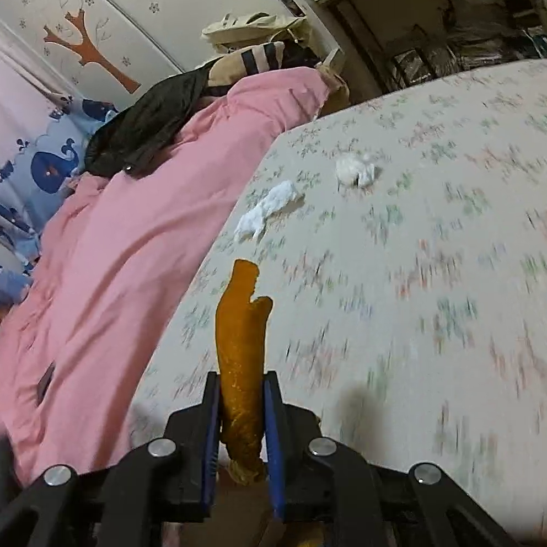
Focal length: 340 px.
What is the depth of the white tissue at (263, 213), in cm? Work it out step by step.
Actual size ≈ 9.8 cm
Endpoints: (236, 241), (293, 184)
Apparent size = √((293 − 236)² + (241 − 184)²) = 81 px
Depth = focal length × actual size ÷ apparent size = 340 × 9.8 ÷ 81 = 41.1 cm
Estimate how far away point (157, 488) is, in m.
0.07
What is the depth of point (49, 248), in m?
1.20
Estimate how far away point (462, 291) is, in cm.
18.5
